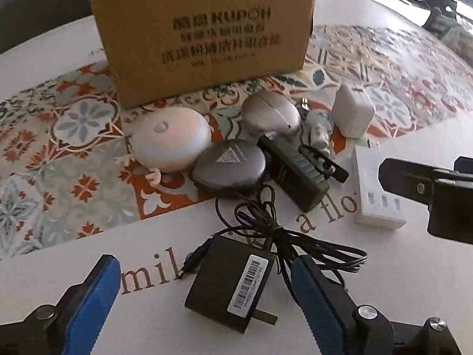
If the robot picked up the white round lamp, it would carry it to the black block @ <296, 170> by moving it to the right in the frame.
To place the silver puck at the white round lamp, the robot would have to move it horizontally to the left in the image.
Measured along the camera's axes, the move that sends the black power adapter @ <231, 293> to where the silver puck @ <270, 111> is comes to 4 cm right, 13 cm up and 8 cm forward.
